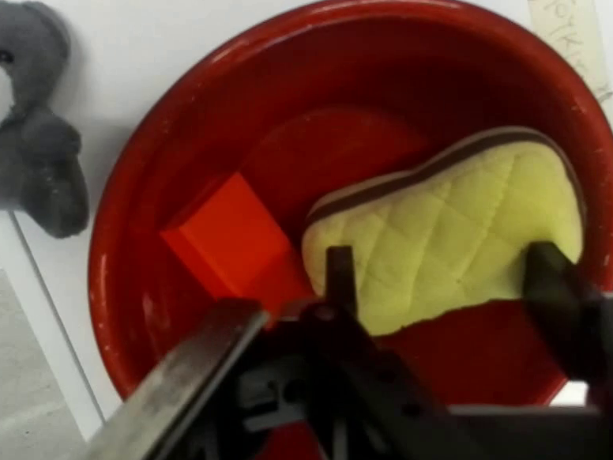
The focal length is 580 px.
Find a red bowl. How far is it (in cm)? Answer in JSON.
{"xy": [373, 75], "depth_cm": 18.5}
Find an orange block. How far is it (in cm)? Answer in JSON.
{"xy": [229, 243], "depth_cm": 17.6}
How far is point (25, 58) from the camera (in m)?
0.153
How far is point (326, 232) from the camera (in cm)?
18.0
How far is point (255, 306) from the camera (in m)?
0.124
